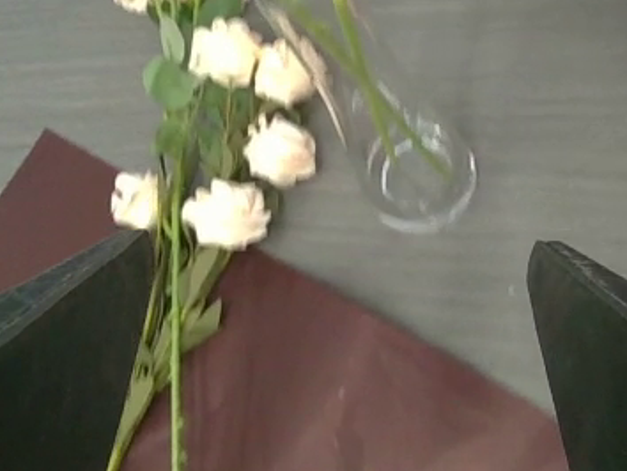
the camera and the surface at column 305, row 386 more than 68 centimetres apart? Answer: No.
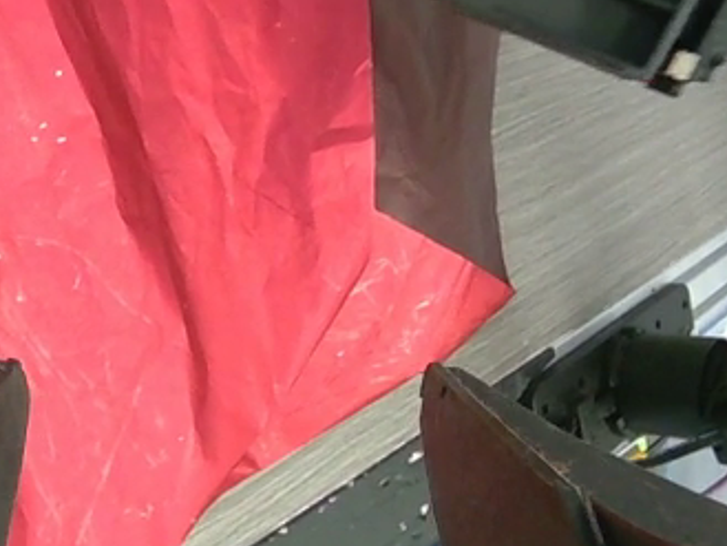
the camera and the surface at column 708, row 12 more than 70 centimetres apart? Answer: No.
